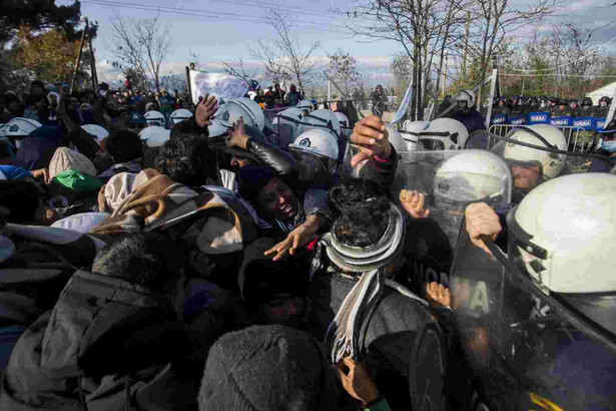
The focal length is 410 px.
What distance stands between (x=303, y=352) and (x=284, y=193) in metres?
1.92

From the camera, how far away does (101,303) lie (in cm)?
121

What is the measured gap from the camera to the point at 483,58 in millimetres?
8578

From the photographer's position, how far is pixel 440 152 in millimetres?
2447

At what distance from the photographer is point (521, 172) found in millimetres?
2043

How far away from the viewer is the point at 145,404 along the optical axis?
3.72 ft

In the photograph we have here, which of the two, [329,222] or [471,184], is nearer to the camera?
[471,184]

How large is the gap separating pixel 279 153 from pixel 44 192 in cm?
195

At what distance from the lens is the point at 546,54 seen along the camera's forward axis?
78.8 feet

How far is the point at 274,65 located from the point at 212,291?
18069mm

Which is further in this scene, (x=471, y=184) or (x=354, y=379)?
(x=471, y=184)

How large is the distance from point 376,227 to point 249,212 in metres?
0.96

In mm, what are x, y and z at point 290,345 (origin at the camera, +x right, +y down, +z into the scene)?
(-42, 346, 1021)

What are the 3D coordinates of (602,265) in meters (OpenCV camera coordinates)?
(0.73, 0.15, 1.03)

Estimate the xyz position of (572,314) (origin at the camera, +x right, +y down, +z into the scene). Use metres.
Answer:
(0.49, 0.20, 0.76)

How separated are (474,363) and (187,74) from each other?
8772 mm

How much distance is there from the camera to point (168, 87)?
3266 cm

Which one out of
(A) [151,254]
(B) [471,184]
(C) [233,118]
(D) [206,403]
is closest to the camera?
(D) [206,403]

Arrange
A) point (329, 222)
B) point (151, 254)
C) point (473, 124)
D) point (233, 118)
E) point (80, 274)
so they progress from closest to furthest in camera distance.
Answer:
point (80, 274) → point (151, 254) → point (329, 222) → point (233, 118) → point (473, 124)

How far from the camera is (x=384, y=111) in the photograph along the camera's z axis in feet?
46.0

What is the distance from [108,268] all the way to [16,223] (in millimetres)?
1359

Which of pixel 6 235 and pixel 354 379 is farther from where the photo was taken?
pixel 6 235

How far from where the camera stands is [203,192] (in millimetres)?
2354
